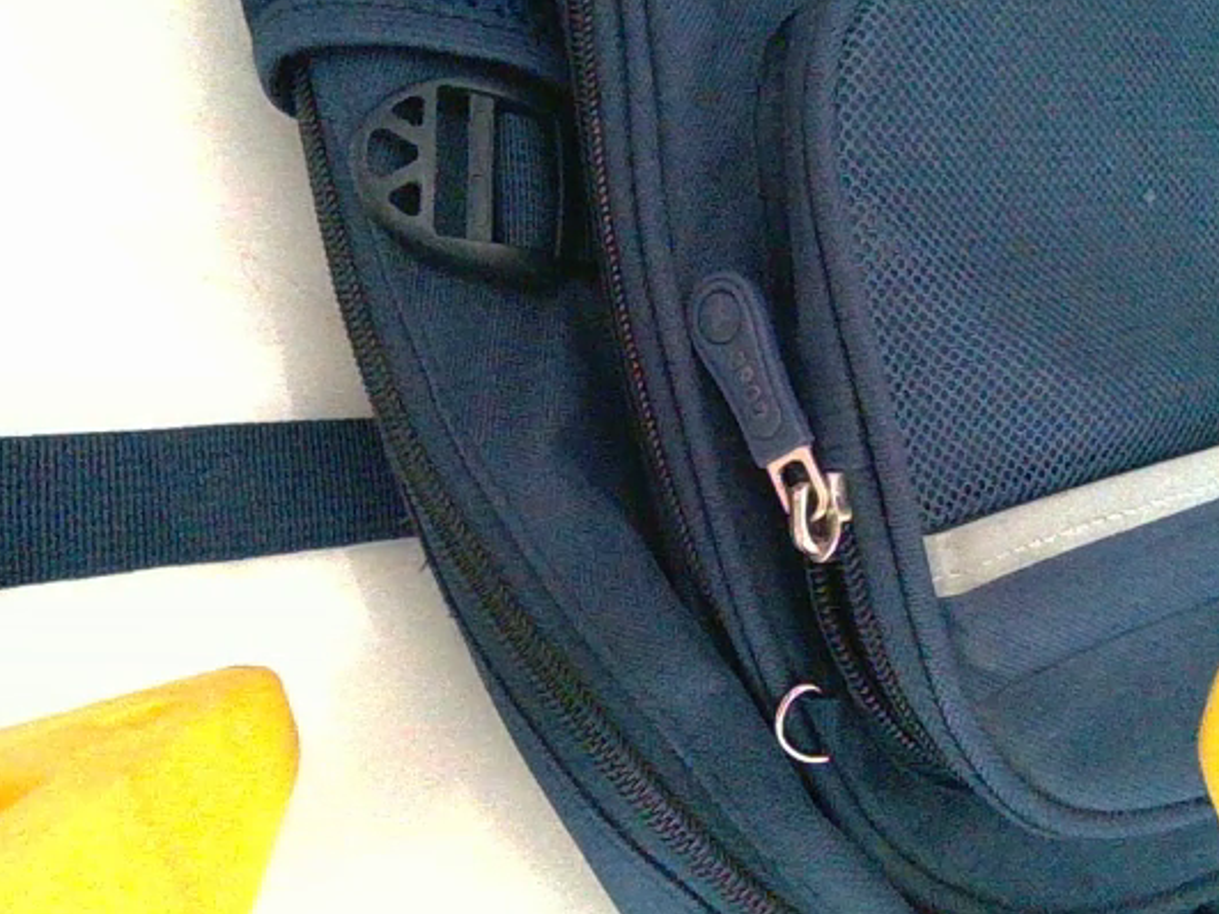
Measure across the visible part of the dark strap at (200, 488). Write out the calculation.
Real span: about 2.3 cm
Endpoints: (197, 428), (204, 561)
Span in the image = sqrt((204 - 197)^2 + (561 - 428)^2) = 133 px
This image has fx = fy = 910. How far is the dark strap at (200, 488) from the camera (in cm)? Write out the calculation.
Depth = focal length * real span / span in the image = 910 * 2.3 / 133 = 15.7 cm
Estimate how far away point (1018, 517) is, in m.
0.141
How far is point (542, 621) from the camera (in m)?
0.137
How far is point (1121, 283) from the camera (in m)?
0.167
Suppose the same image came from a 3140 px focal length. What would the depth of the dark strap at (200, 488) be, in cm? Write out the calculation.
Depth = focal length * real span / span in the image = 3140 * 2.3 / 133 = 54.3 cm
